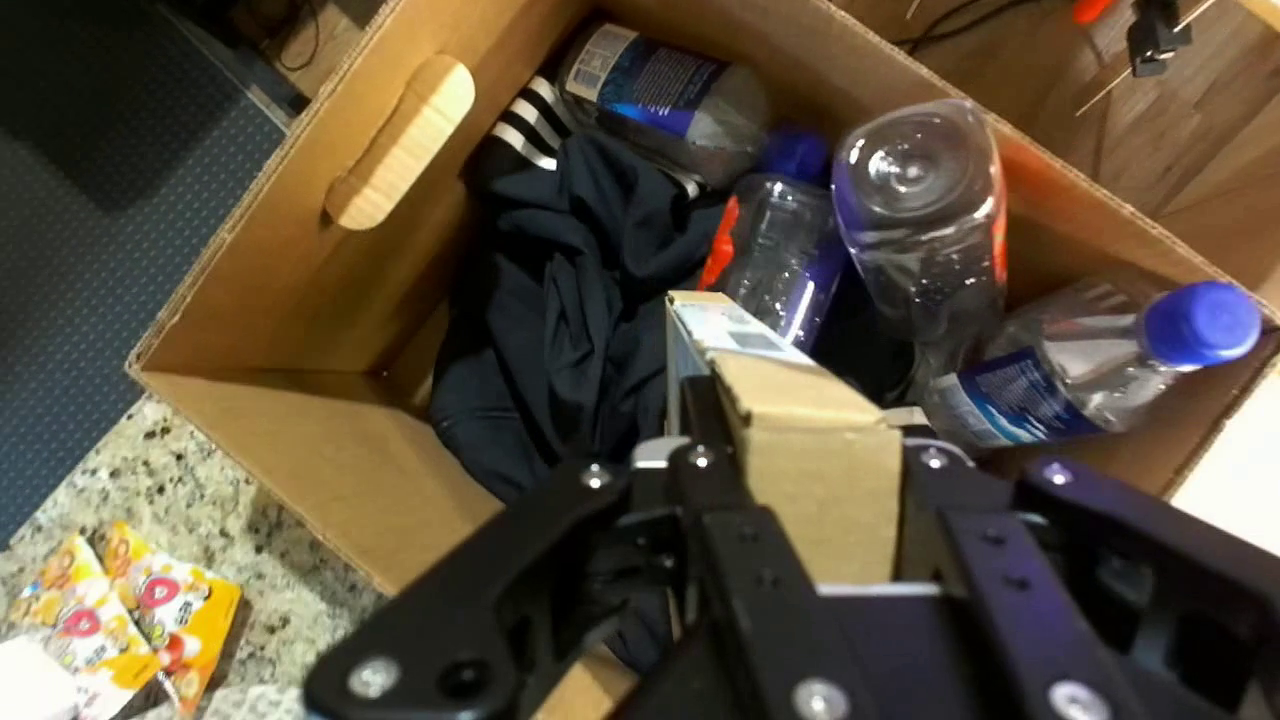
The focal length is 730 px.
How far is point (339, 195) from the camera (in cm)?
37.5
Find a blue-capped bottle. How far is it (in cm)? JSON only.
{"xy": [1095, 348], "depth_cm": 30.4}
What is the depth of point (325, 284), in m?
0.424
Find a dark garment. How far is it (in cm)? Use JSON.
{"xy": [593, 238], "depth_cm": 45.1}
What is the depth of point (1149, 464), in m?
0.312
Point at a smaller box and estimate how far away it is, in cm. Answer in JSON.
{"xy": [815, 438], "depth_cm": 12.6}
